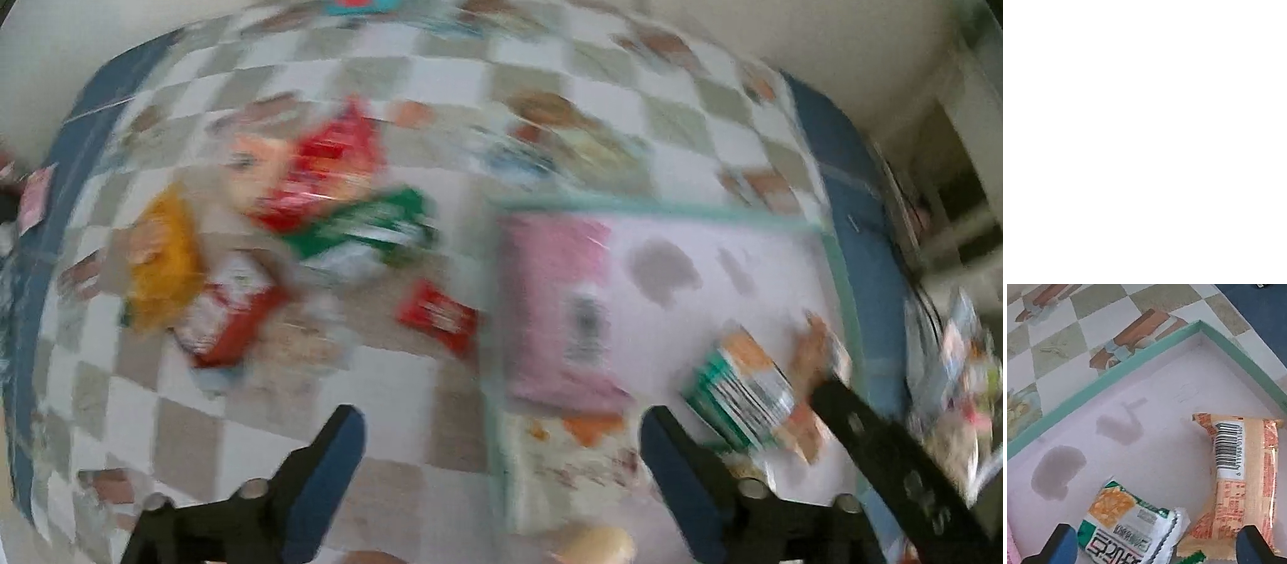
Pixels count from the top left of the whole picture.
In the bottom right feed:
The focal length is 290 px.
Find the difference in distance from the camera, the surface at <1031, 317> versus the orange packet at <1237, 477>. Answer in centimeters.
19.6
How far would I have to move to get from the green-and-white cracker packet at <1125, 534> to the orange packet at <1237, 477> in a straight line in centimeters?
7.6
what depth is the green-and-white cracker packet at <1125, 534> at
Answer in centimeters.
16.8
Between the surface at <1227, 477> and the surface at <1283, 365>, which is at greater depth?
surface at <1283, 365>
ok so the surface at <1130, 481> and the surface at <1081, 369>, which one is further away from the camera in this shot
surface at <1081, 369>
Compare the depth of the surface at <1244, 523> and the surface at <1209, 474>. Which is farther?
surface at <1209, 474>
